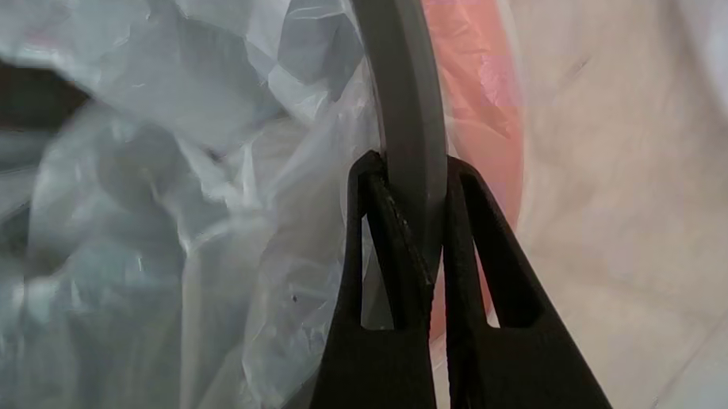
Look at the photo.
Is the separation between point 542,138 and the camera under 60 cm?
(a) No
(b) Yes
(b) Yes
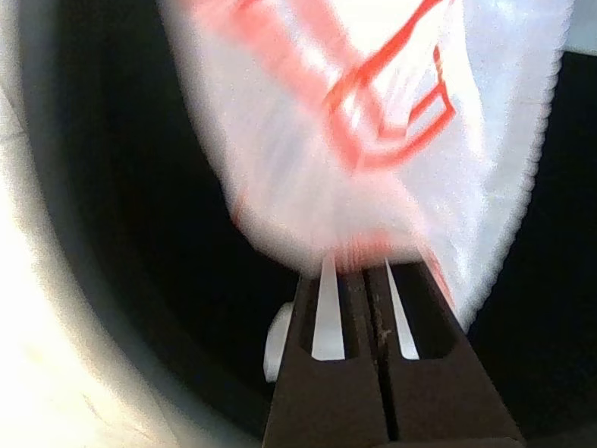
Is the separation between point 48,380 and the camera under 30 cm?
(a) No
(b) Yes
(a) No
